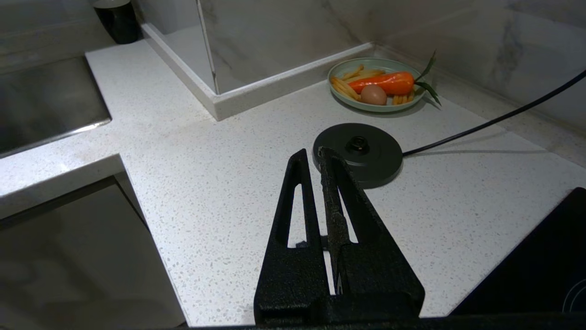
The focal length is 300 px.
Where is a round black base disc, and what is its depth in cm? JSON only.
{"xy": [357, 153], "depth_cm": 45.4}
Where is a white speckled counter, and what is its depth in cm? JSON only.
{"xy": [206, 160], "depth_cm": 48.0}
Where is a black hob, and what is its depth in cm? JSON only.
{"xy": [540, 265], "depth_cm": 34.1}
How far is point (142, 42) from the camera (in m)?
0.815
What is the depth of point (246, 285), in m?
0.335
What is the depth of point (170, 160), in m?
0.481
